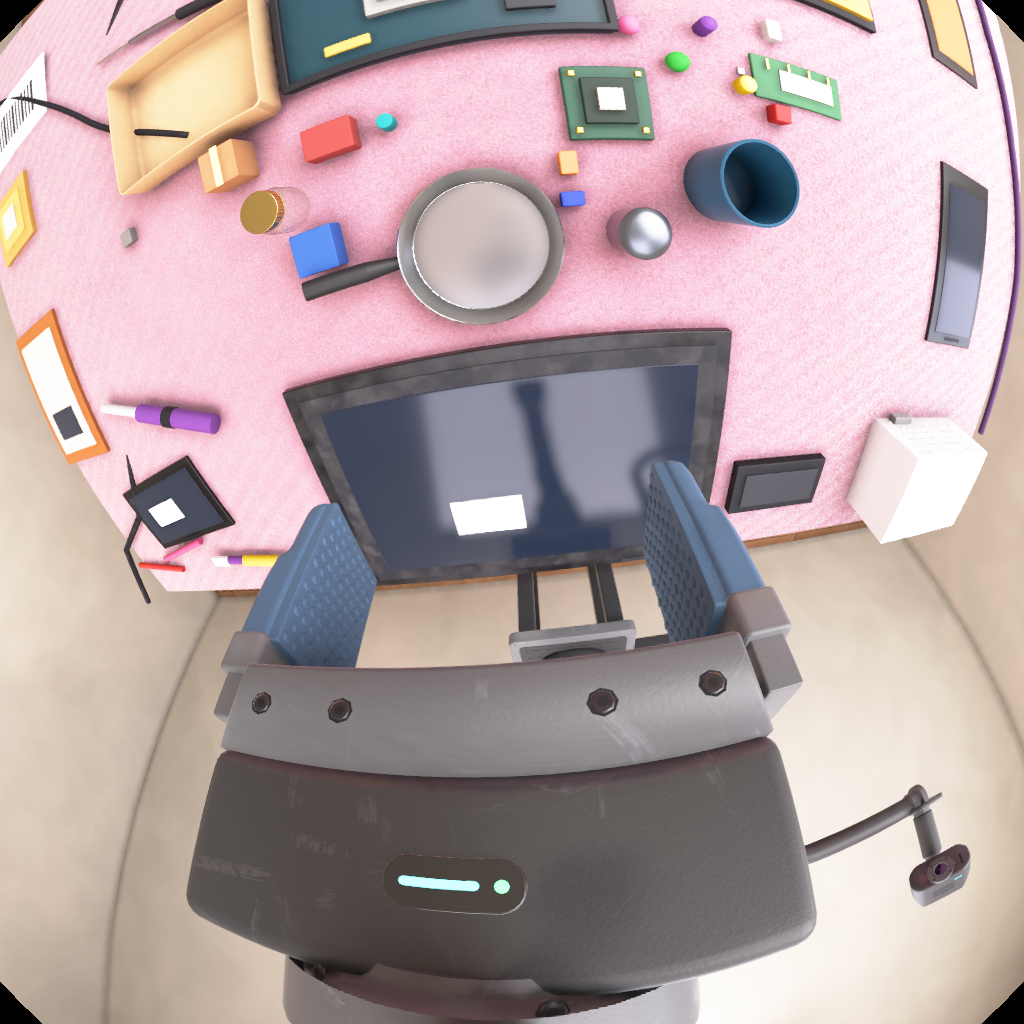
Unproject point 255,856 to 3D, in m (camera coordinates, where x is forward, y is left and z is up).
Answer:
(0.040, 0.039, -0.052)

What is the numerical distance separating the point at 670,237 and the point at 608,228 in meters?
0.07

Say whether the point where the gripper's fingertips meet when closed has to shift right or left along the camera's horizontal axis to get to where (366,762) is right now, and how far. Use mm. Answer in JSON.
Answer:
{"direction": "left", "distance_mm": 18}

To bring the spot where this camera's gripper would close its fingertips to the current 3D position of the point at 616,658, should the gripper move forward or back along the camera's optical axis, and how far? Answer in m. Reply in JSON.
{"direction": "back", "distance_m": 0.068}

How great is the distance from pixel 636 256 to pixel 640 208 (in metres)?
0.05

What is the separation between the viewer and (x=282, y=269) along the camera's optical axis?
375 mm

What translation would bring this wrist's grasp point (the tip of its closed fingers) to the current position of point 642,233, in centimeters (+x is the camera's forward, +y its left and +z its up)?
(18.4, -12.5, 26.3)

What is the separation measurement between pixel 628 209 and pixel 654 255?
0.176 ft

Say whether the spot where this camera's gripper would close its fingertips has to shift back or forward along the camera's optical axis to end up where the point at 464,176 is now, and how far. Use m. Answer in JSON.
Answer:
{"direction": "forward", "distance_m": 0.184}

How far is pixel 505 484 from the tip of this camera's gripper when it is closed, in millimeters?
426

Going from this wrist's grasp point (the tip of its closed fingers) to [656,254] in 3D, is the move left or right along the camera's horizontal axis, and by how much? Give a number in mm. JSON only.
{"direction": "right", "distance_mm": 142}

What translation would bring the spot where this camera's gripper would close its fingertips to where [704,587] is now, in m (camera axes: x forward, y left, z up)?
(-0.050, -0.045, -0.010)

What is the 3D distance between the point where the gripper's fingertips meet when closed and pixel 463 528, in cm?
47.6

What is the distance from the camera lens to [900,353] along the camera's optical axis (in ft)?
1.36

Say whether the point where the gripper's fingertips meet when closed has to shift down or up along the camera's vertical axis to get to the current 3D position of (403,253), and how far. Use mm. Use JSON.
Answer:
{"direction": "up", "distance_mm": 271}

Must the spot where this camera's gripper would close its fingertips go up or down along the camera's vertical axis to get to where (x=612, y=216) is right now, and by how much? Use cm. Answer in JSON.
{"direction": "up", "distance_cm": 30.8}

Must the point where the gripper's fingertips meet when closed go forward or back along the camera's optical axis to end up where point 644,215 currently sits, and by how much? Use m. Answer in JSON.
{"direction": "forward", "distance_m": 0.172}

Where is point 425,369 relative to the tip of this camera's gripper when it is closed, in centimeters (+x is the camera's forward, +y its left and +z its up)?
(32.3, 9.4, 16.9)

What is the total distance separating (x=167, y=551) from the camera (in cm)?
67.2

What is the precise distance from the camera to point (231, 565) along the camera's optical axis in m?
0.69
